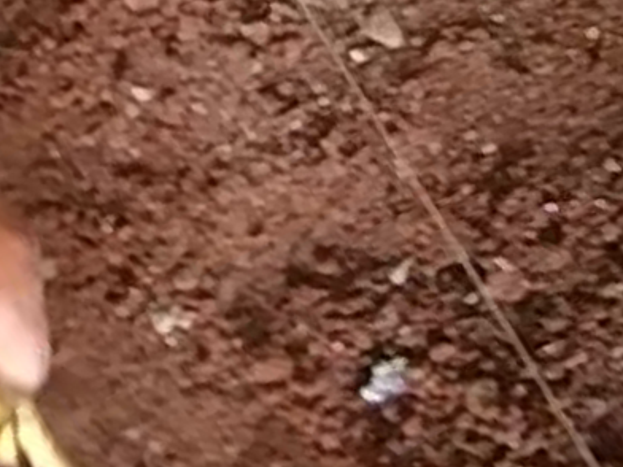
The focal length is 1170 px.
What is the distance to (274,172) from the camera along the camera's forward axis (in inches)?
18.46

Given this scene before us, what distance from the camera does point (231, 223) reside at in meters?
0.473

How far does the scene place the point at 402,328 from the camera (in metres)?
0.446

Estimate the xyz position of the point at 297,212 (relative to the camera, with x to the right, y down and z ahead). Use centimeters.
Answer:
(-0.5, -0.9, 46.7)

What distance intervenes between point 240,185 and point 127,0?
0.299ft

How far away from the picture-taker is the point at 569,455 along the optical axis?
1.378 feet

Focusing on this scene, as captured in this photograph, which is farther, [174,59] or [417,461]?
[174,59]

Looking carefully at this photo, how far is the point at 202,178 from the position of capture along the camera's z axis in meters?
0.473

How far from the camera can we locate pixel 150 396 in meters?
0.465

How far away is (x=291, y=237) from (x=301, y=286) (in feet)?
0.067

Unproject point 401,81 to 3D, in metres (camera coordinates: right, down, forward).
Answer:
(0.036, -0.060, 0.463)

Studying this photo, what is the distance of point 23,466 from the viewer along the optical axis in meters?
0.328

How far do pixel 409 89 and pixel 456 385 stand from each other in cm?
11.8

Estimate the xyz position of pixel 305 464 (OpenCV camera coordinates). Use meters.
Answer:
(-0.002, 0.087, 0.448)

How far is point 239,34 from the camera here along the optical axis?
0.476 m

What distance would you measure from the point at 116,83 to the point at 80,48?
20 mm

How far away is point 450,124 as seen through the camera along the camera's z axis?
45.7 cm

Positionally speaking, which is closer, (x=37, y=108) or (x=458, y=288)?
(x=458, y=288)

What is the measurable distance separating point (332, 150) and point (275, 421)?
10.7cm

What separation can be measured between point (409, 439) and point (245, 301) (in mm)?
84
